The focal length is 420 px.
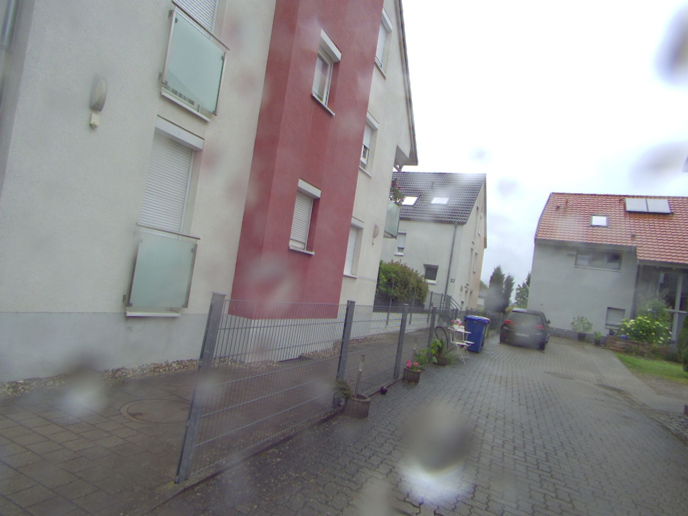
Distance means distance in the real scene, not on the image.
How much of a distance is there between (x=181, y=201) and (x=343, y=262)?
447 centimetres

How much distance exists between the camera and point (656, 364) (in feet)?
57.9

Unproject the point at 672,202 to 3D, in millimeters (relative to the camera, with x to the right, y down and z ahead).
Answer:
(21527, -3465, 28581)

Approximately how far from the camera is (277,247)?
7.47m

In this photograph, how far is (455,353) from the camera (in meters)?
9.87

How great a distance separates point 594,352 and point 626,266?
31.1ft

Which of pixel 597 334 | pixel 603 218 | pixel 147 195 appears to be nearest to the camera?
pixel 147 195

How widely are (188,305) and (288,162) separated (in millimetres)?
2922

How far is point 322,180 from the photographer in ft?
28.4

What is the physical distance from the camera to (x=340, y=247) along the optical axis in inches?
382

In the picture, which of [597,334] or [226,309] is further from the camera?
[597,334]

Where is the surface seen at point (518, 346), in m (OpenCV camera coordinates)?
(7.07, 3.47, 17.33)

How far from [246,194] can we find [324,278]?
2701 mm

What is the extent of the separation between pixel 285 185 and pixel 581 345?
19270 millimetres

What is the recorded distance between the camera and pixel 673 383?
43.7ft

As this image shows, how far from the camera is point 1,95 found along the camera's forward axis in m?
4.18

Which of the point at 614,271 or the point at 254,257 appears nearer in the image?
the point at 254,257

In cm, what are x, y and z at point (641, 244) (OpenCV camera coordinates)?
(1718, -73, 2506)

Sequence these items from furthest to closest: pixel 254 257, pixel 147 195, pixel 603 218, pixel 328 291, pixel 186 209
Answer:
pixel 603 218 → pixel 328 291 → pixel 254 257 → pixel 186 209 → pixel 147 195

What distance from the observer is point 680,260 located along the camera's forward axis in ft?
75.9

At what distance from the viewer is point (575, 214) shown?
95.8ft

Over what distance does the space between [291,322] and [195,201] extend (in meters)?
2.95

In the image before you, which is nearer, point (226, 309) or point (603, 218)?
point (226, 309)
